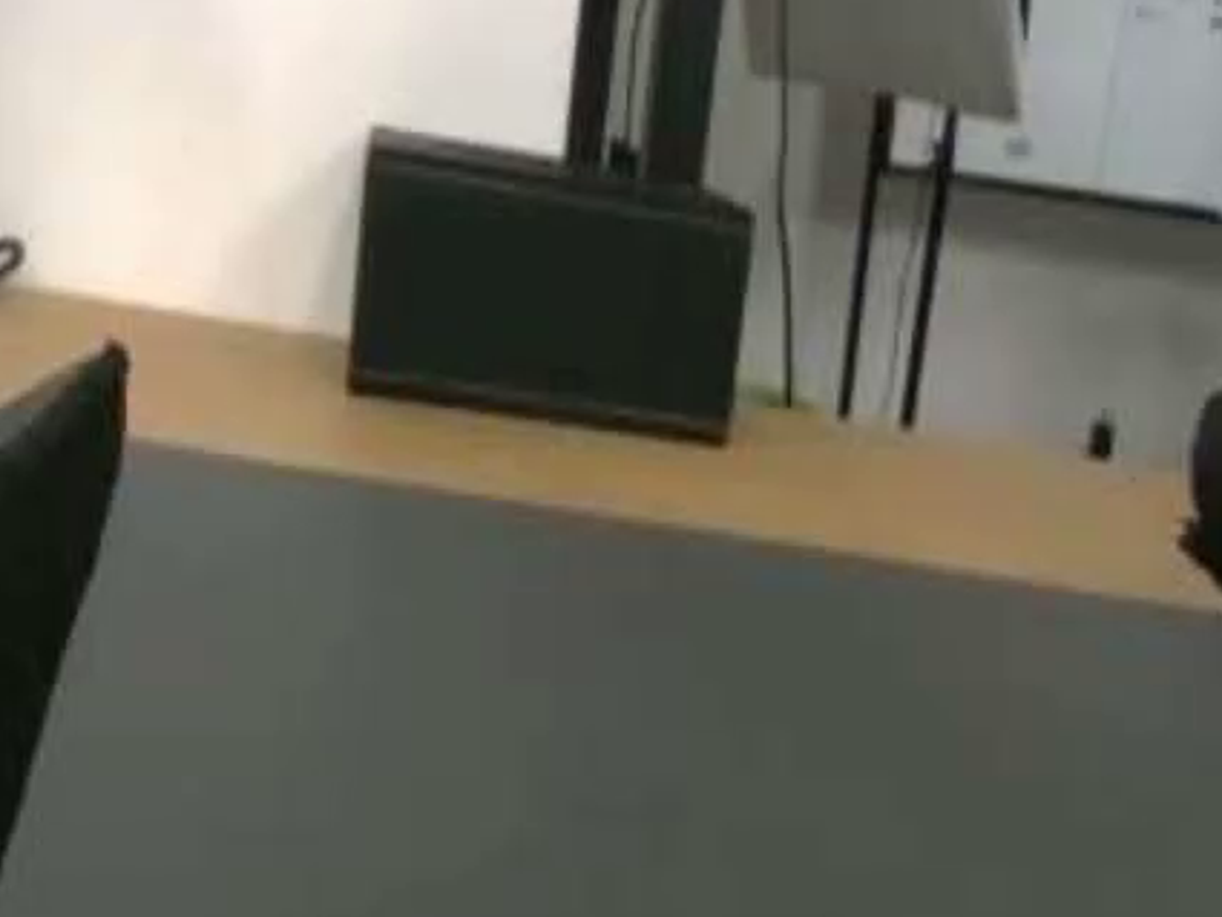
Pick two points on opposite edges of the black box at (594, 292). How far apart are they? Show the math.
Physical span ≈ 19.3 cm
Opposite edges: (362, 259), (740, 314)
Span in pixels = sqrt((740 - 362)^2 + (314 - 259)^2) = 382 px
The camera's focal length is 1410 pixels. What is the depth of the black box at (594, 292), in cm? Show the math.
Depth = focal length * physical span / span in pixels = 1410 * 19.3 / 382 = 71.2 cm
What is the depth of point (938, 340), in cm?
318.2
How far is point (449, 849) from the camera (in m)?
0.338
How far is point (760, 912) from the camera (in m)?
0.335
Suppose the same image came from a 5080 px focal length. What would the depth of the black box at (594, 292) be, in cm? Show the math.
Depth = focal length * physical span / span in pixels = 5080 * 19.3 / 382 = 256.7 cm
